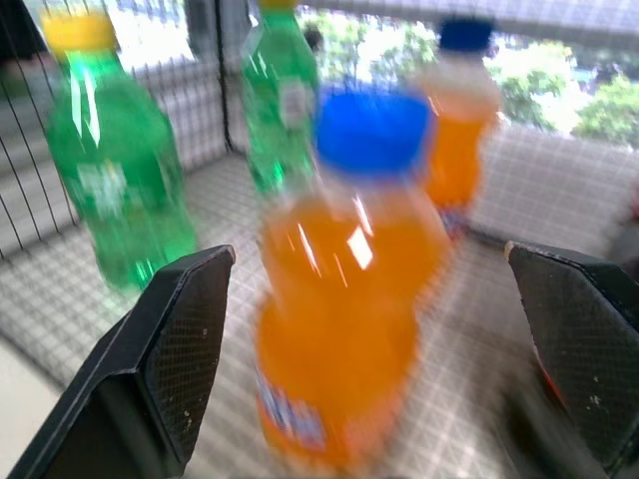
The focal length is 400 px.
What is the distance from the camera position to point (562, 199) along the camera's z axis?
0.379 m

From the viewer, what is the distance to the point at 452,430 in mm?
200

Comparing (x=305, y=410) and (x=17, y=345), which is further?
(x=17, y=345)

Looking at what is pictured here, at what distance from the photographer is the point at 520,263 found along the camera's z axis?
96 millimetres

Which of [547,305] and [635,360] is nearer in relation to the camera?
[635,360]

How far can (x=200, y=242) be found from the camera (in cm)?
31.8

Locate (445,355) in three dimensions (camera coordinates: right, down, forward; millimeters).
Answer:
(80, 71, 237)

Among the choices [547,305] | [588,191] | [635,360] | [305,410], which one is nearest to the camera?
[635,360]

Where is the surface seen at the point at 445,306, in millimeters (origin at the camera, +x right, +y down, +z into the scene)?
(90, 47, 269)

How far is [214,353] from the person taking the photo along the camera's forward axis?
0.281 feet

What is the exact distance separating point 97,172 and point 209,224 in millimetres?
135

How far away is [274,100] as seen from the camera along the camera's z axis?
307mm

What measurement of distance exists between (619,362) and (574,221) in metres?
0.351

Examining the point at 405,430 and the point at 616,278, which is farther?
the point at 405,430

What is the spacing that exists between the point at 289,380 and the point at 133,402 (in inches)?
3.23

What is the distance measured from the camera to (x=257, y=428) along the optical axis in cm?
19.6

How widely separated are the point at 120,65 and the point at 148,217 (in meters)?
0.085

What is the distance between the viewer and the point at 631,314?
64mm

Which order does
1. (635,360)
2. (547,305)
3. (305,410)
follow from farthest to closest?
(305,410) > (547,305) > (635,360)

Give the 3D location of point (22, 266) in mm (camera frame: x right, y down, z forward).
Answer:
(-213, 20, 284)

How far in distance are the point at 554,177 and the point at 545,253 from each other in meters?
0.374

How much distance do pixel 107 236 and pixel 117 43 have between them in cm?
10.4

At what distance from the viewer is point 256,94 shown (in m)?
0.308
